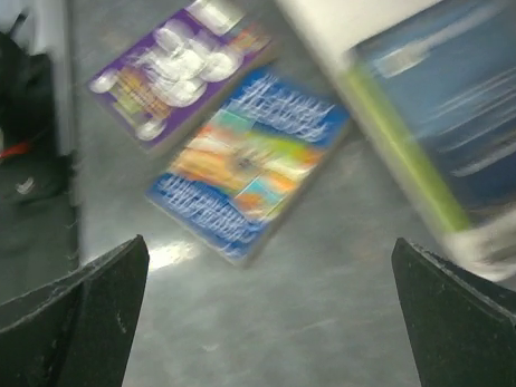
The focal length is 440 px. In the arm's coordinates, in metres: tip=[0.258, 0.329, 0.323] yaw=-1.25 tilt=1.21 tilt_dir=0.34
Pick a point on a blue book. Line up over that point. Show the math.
Blue book: at (495, 125)
Going straight down, the gripper lands at: (286, 316)
Error right in the picture ≈ 0.192 m
Error up in the picture ≈ 0.156 m
Picture right, in the arm's axes = (cos(yaw), sin(yaw)) = (cos(-1.25), sin(-1.25)) = (0.315, -0.949)
Picture up, in the arm's axes = (-sin(yaw), cos(yaw)) = (0.949, 0.315)
Move = error right × picture right + error up × picture up = 0.192 × (0.315, -0.949) + 0.156 × (0.949, 0.315) = (0.209, -0.133) m
Goal = tip + move = (0.258, 0.329) + (0.209, -0.133) = (0.467, 0.196) m
Distance to move = √(0.209² + (-0.133)²) = 0.248 m
Lined up before moving (within 0.02 m)? 0.248 ≥ 0.02, so no
